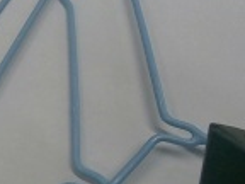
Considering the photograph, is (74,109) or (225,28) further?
(225,28)

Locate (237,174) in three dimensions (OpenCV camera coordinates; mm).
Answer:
(26, 20, 93)

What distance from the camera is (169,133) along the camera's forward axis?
20.5 centimetres

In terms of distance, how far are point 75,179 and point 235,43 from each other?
0.131 m

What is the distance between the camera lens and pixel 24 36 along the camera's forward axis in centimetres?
24.7

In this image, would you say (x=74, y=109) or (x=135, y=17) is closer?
(x=74, y=109)

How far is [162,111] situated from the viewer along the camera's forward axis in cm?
21.1

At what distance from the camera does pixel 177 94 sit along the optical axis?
22.2 cm

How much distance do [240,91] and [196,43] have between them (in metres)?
0.042

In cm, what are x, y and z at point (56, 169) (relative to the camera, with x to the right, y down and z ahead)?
(-3.4, 4.0, 18.8)

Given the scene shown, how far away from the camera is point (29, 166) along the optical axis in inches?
7.39

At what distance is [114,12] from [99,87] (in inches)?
2.58

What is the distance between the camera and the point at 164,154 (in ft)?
0.649

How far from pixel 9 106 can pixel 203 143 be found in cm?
10.8

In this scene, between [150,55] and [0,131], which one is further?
[150,55]

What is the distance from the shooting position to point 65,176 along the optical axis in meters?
0.186

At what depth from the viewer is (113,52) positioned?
24.1cm

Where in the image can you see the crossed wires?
(77, 97)
